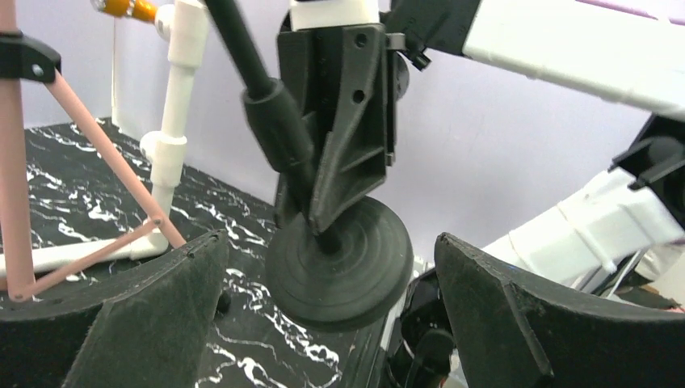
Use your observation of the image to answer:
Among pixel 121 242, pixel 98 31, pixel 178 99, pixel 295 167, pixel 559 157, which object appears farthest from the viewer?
pixel 98 31

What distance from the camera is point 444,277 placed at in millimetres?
138

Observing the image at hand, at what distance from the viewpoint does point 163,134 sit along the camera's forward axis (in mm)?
404

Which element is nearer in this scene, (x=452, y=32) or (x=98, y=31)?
(x=452, y=32)

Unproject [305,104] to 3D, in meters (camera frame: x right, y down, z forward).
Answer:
(-0.019, -0.058, 0.219)

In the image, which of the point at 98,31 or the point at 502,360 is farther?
the point at 98,31

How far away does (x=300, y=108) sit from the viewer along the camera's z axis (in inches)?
8.58

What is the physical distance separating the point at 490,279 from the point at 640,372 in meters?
0.044

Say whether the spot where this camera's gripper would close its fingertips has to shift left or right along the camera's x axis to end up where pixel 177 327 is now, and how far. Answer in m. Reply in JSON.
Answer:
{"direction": "left", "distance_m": 0.045}

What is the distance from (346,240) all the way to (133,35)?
2.416 ft

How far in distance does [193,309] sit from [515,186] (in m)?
0.588

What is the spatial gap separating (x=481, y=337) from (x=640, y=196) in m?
0.258

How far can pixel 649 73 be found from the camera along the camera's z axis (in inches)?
9.56

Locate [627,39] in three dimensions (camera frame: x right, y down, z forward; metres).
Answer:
(0.203, -0.110, 0.240)

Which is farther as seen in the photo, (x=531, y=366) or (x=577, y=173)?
(x=577, y=173)

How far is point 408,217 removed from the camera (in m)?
0.658

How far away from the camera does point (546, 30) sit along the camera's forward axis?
0.250m

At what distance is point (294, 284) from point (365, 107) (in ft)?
0.407

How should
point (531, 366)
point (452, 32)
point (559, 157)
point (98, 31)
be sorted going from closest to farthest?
1. point (531, 366)
2. point (452, 32)
3. point (559, 157)
4. point (98, 31)

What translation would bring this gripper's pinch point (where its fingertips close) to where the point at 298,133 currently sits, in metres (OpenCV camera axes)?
(-0.015, -0.047, 0.013)

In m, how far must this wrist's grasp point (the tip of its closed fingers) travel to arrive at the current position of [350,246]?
0.091

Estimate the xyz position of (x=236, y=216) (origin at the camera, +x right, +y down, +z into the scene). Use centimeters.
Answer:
(-18.0, 3.4, 63.1)

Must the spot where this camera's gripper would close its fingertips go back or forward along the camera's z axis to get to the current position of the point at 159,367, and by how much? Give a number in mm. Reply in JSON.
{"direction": "back", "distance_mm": 56}

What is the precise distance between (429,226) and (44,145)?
2.350 feet

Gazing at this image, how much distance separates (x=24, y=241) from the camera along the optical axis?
311 millimetres

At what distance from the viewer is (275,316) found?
460mm

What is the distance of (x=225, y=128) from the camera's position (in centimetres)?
71.2
